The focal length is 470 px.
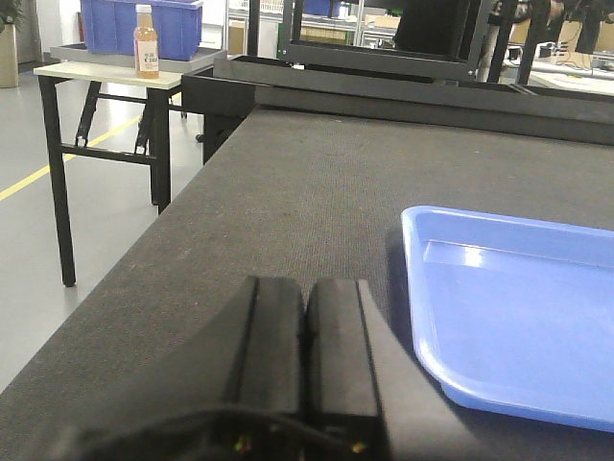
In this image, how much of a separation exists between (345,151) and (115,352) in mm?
547

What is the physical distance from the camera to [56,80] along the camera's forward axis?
4.285ft

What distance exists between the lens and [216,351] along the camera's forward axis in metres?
0.082

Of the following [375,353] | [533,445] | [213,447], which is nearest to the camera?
[213,447]

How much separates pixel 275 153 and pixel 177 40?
2.787 ft

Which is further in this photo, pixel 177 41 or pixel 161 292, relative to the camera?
pixel 177 41

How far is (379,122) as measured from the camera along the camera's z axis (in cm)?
93.8

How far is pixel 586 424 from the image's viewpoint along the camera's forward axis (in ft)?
0.878

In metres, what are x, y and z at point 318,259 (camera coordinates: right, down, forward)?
(0.021, 0.048, 0.449)

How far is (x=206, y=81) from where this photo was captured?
101.5cm

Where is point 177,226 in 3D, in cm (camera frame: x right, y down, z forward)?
(-12.2, 1.7, 48.7)

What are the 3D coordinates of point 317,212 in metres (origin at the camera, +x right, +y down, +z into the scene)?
(0.024, 0.004, 0.550)

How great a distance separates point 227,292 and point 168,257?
0.077m

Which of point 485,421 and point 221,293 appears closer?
point 485,421

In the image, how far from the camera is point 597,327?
15.24 inches

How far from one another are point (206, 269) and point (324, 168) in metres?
0.317

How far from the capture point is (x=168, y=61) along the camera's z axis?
144.6 centimetres

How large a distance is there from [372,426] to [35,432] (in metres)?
0.257

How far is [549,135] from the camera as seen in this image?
0.932m

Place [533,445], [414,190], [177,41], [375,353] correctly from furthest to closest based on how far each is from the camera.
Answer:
[177,41] → [414,190] → [533,445] → [375,353]

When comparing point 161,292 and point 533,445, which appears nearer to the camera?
point 533,445

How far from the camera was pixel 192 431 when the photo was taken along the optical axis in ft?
0.201
